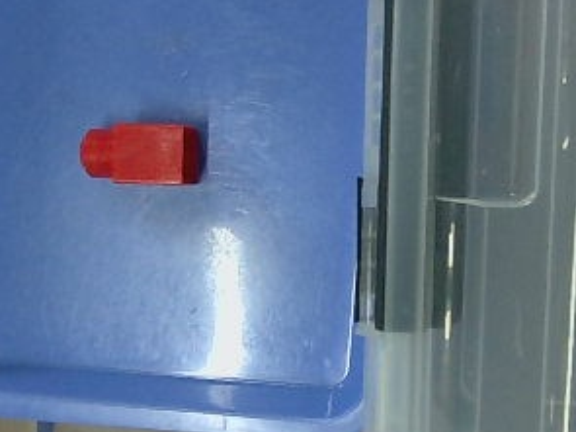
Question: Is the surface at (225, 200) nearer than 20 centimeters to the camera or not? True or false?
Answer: False.

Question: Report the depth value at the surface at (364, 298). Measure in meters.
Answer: 0.331 meters.

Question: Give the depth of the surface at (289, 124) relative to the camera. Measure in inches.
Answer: 19.6 inches.

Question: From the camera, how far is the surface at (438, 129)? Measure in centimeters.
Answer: 32.0 centimeters.

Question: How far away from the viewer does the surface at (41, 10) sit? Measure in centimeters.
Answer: 51.4 centimeters.

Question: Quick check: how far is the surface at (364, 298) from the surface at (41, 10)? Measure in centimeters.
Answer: 28.3 centimeters.

